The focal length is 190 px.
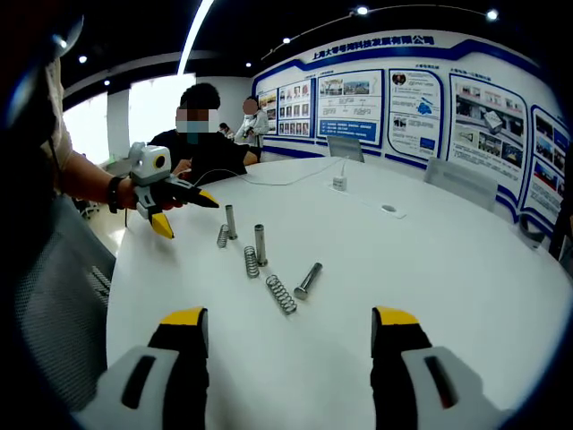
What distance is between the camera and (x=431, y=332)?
0.137 metres

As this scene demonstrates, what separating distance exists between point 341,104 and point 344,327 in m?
2.745

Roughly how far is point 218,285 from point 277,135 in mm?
3930

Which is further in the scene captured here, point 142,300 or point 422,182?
point 422,182

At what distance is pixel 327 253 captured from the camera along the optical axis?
0.907 feet

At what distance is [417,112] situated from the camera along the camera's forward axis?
1.416m

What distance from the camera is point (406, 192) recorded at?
0.585 meters

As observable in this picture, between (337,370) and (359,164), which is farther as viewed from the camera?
(359,164)

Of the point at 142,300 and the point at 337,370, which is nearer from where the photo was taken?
the point at 337,370

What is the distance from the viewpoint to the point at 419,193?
1.965 ft

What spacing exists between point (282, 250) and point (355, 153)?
164.6 cm

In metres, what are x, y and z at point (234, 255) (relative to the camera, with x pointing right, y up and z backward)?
(-0.082, -0.051, -0.266)

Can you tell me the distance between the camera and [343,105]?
2.183 m

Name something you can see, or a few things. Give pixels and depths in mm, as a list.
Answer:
- spring (282,294): 200 mm
- table (260,195): 492 mm

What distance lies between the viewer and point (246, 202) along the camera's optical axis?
0.451 m

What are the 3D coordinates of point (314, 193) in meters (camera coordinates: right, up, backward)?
(0.067, 0.074, -0.510)

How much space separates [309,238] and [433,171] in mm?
877

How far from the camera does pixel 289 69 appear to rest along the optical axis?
8.931 ft
